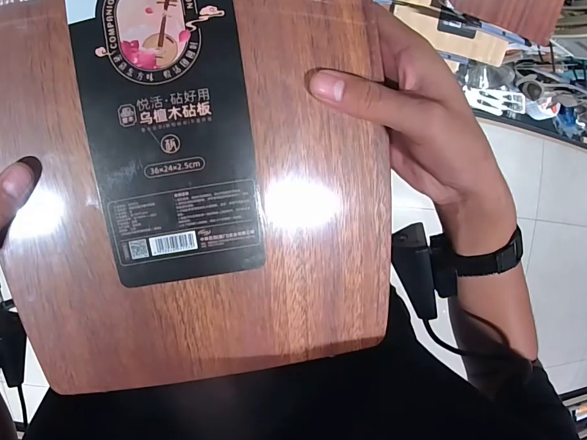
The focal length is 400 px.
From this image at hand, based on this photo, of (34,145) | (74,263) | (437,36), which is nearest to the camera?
(34,145)

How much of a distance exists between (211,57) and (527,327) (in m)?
0.33

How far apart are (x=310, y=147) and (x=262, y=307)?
9.9cm

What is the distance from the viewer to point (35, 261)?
19.2 cm

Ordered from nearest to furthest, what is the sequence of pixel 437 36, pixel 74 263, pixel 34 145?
pixel 34 145 → pixel 74 263 → pixel 437 36

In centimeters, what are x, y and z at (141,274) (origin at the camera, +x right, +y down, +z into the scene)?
(-8.6, 3.0, 21.1)

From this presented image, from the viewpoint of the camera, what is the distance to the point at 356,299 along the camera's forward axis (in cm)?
25.1

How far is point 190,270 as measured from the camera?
0.22 meters

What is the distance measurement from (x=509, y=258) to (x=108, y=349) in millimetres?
284

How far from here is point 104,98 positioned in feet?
0.59

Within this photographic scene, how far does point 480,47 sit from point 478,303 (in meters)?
0.72

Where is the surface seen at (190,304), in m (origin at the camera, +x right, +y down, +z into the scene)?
(-0.061, 0.050, 0.224)

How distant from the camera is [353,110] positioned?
0.658 ft

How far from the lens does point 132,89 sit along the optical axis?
0.603ft

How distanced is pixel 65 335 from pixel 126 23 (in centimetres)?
18.9

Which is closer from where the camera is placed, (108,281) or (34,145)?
(34,145)

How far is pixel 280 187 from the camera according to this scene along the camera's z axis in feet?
0.72

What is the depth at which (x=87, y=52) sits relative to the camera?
0.17m

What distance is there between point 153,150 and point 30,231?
0.09 metres

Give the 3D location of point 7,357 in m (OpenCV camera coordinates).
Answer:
(-0.228, 0.107, 0.242)

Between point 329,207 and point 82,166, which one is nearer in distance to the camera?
point 82,166

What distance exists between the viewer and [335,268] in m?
0.24
